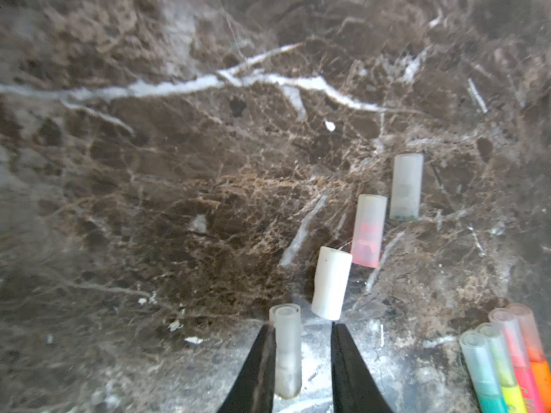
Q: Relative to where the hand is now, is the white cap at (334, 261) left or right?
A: right
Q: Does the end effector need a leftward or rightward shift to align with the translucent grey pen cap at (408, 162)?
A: right
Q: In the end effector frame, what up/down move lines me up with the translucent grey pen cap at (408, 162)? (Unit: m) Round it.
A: up 0.05 m
